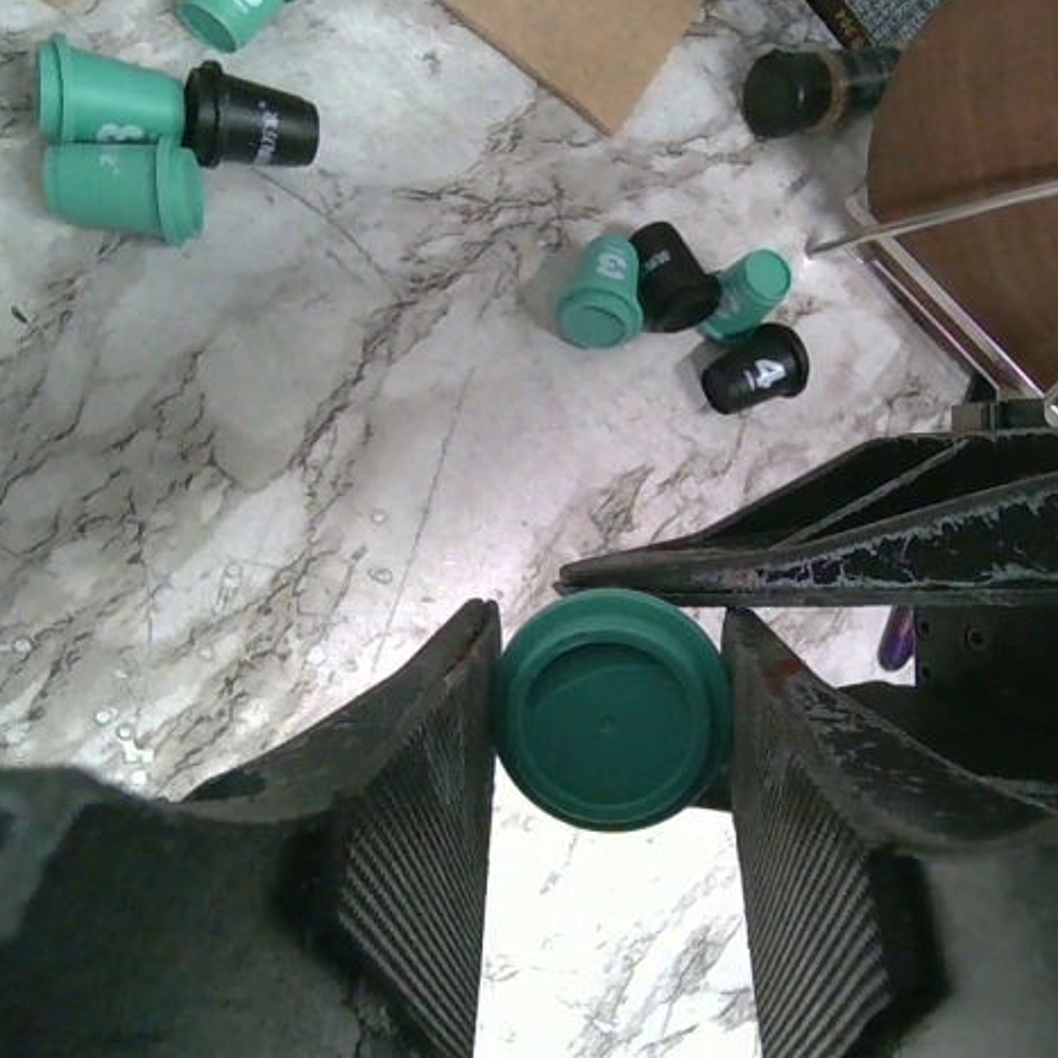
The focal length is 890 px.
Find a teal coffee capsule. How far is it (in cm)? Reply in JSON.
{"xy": [610, 721], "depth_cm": 13.1}
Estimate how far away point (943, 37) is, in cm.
37.3
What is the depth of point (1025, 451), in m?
0.154
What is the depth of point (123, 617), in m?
0.286
